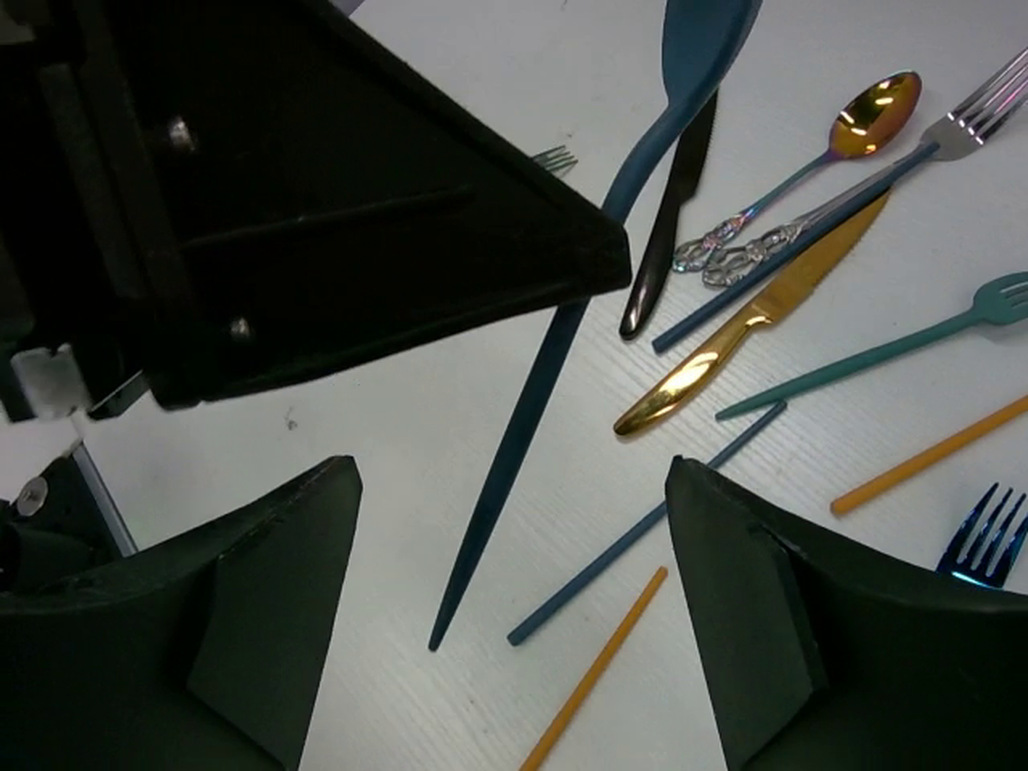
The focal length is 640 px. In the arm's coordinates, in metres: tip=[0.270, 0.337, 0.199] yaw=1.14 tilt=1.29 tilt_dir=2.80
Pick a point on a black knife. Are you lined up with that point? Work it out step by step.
Black knife: pixel (667, 225)
Where the gripper would land, going straight down: (508, 471)
Gap right in the picture ≈ 0.036 m
Gap up in the picture ≈ 0.199 m
Picture right, in the arm's axes = (cos(yaw), sin(yaw)) = (cos(1.14), sin(1.14)) = (0.418, 0.909)
Picture up, in the arm's axes = (-sin(yaw), cos(yaw)) = (-0.909, 0.418)
Move = gap right · picture right + gap up · picture up = 0.036 · (0.418, 0.909) + 0.199 · (-0.909, 0.418) = (-0.166, 0.116) m
New position = tip + move = (0.270, 0.337) + (-0.166, 0.116) = (0.104, 0.453) m
Length of the move = √((-0.166)² + 0.116²) = 0.203 m
Lined up (within 0.02 m)? 0.203 ≥ 0.02, so no
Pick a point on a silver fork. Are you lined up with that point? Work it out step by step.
Silver fork: pixel (980, 113)
Where the gripper would land, going straight down: (508, 471)
Gap right in the picture ≈ 0.207 m
Gap up in the picture ≈ 0.229 m
Picture right, in the arm's axes = (cos(yaw), sin(yaw)) = (cos(1.14), sin(1.14)) = (0.418, 0.909)
Picture up, in the arm's axes = (-sin(yaw), cos(yaw)) = (-0.909, 0.418)
Move = gap right · picture right + gap up · picture up = 0.207 · (0.418, 0.909) + 0.229 · (-0.909, 0.418) = (-0.122, 0.284) m
New position = tip + move = (0.270, 0.337) + (-0.122, 0.284) = (0.148, 0.621) m
Length of the move = √((-0.122)² + 0.284²) = 0.309 m
Lined up (within 0.02 m)? 0.309 ≥ 0.02, so no
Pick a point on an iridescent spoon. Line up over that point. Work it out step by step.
Iridescent spoon: pixel (876, 110)
Where the gripper would land, going straight down: (508, 471)
Gap right in the picture ≈ 0.156 m
Gap up in the picture ≈ 0.237 m
Picture right, in the arm's axes = (cos(yaw), sin(yaw)) = (cos(1.14), sin(1.14)) = (0.418, 0.909)
Picture up, in the arm's axes = (-sin(yaw), cos(yaw)) = (-0.909, 0.418)
Move = gap right · picture right + gap up · picture up = 0.156 · (0.418, 0.909) + 0.237 · (-0.909, 0.418) = (-0.150, 0.241) m
New position = tip + move = (0.270, 0.337) + (-0.150, 0.241) = (0.120, 0.578) m
Length of the move = √((-0.150)² + 0.241²) = 0.284 m
Lined up before moving (within 0.02 m)? 0.284 ≥ 0.02, so no
